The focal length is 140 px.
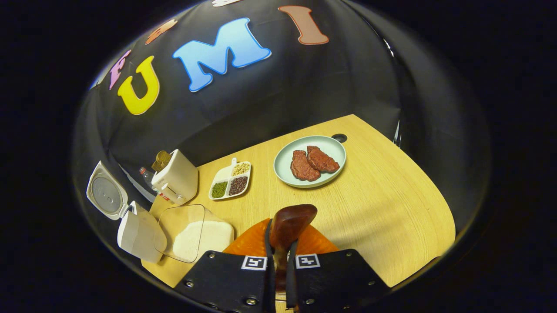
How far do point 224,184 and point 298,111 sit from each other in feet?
1.345

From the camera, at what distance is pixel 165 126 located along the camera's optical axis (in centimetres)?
45.6

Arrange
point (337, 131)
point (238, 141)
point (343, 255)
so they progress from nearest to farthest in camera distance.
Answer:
point (343, 255) → point (337, 131) → point (238, 141)

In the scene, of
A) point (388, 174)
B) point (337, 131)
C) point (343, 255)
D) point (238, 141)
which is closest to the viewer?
point (343, 255)

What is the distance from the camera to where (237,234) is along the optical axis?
280mm

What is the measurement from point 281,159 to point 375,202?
0.940 ft

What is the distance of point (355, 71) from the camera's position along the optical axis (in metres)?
0.403

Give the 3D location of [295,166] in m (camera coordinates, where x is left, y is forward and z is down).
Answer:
(-0.040, 0.366, 0.021)

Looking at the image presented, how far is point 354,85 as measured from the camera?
17.59 inches

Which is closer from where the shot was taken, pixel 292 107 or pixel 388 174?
pixel 388 174

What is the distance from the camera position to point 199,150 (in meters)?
0.568

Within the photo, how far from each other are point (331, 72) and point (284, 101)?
24.1cm

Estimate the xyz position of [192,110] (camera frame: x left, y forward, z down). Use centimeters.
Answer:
(34.6, 44.8, -22.0)

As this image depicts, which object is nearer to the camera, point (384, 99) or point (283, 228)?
point (283, 228)

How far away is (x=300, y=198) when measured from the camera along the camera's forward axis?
301 millimetres

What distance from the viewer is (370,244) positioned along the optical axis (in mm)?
156

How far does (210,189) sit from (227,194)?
9.6 cm

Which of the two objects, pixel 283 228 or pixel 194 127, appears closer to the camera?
pixel 283 228

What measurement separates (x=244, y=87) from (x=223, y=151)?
32.1 centimetres

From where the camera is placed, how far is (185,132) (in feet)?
1.638

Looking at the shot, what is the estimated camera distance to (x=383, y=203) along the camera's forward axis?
20.3cm

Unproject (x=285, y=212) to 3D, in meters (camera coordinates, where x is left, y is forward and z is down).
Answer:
(-0.003, 0.084, 0.039)

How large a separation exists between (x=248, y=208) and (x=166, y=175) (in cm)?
30.6
